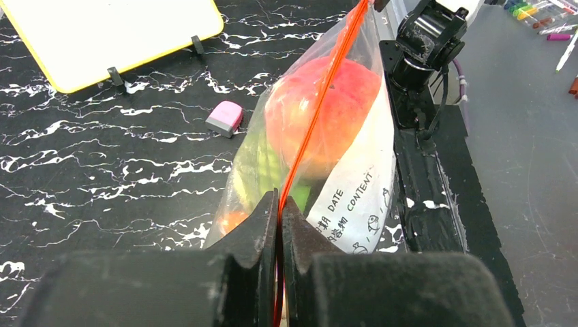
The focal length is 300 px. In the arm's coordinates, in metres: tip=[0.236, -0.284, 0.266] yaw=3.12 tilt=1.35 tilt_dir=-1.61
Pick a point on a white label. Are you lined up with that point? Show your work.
White label: at (347, 212)
Spot straight below the gripper: (279, 203)
Offset right in the picture: about 0.038 m
Offset up in the picture: about 0.000 m
Picture right, in the arm's axes = (cos(yaw), sin(yaw)) = (cos(3.12), sin(3.12)) = (-1.000, 0.022)
Picture up, in the arm's axes = (-sin(yaw), cos(yaw)) = (-0.022, -1.000)
Move = offset right * picture right + offset up * picture up = 0.038 * (-1.000, 0.022) + 0.000 * (-0.022, -1.000) = (-0.038, 0.001) m
Target = tip + move = (0.236, -0.284) + (-0.038, 0.001) = (0.198, -0.283) m
Length of the move = sqrt((-0.038)^2 + 0.001^2) = 0.038 m
Lined up (within 0.02 m)? 0.038 >= 0.02, so no
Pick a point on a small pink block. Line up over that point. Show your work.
Small pink block: at (223, 120)
Spot straight below the gripper: (279, 203)
Offset right in the picture: about -0.078 m
Offset up in the picture: about 0.218 m
Picture right, in the arm's axes = (cos(yaw), sin(yaw)) = (cos(3.12), sin(3.12)) = (-1.000, 0.022)
Picture up, in the arm's axes = (-sin(yaw), cos(yaw)) = (-0.022, -1.000)
Move = offset right * picture right + offset up * picture up = -0.078 * (-1.000, 0.022) + 0.218 * (-0.022, -1.000) = (0.073, -0.220) m
Target = tip + move = (0.236, -0.284) + (0.073, -0.220) = (0.309, -0.504) m
Length of the move = sqrt(0.073^2 + (-0.220)^2) = 0.232 m
Lined up already (within 0.02 m)? 0.232 >= 0.02, so no
